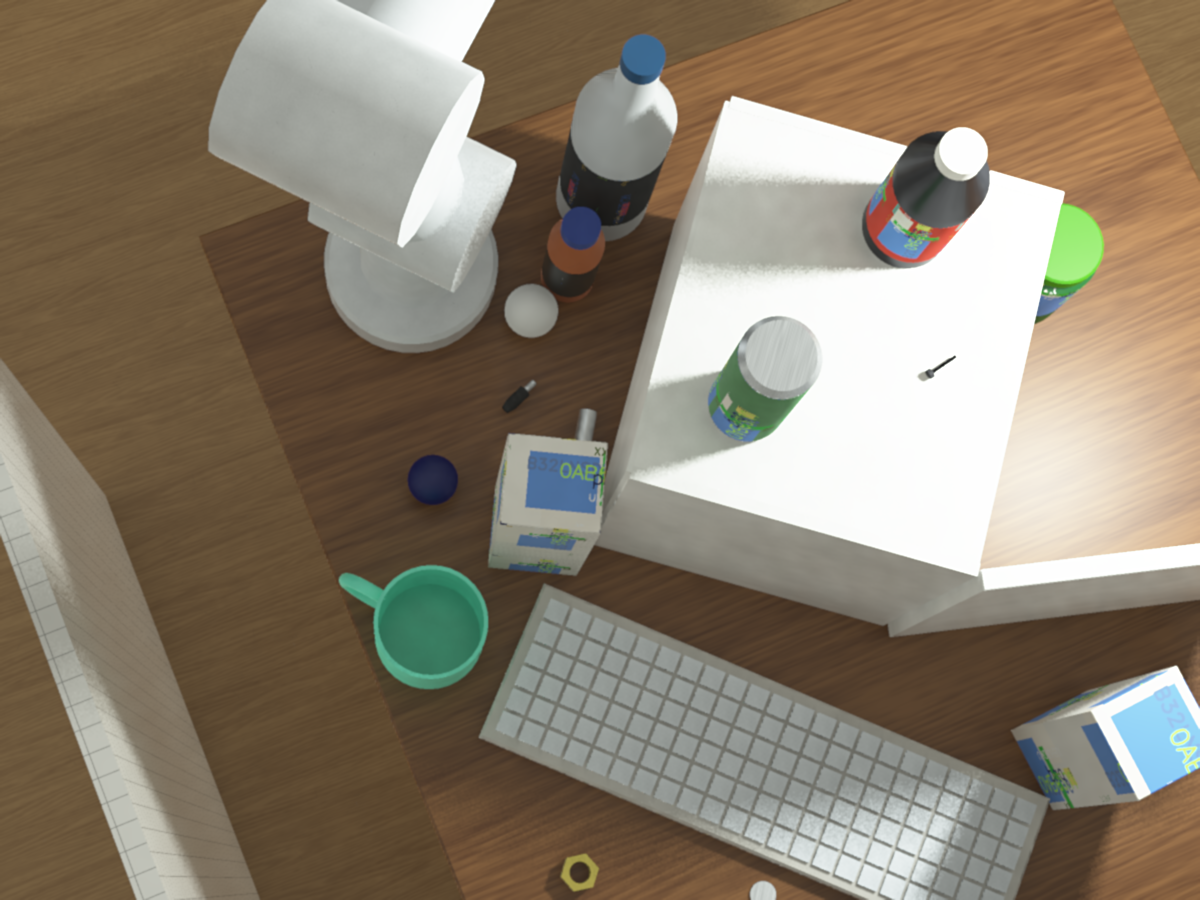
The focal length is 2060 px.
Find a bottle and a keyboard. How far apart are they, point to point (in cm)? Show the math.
Bottle: pixel (619, 140), depth ≈ 149.4 cm
Keyboard: pixel (757, 762), depth ≈ 160.6 cm
Difference in the image plane ≈ 48.1 cm
Depth difference = 160.6 - 149.4 = 11.2 cm
Straight-line distance = sqrt(difference in the image plane^2 + depth difference^2) = sqrt(48.1^2 + 11.2^2) = 49.4 cm
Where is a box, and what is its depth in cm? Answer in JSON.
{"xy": [1114, 741], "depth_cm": 145.1}
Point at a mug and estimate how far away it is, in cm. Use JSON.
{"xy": [425, 624], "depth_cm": 161.3}
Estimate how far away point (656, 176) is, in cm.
158.6
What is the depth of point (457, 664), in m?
1.609
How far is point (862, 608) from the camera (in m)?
1.604
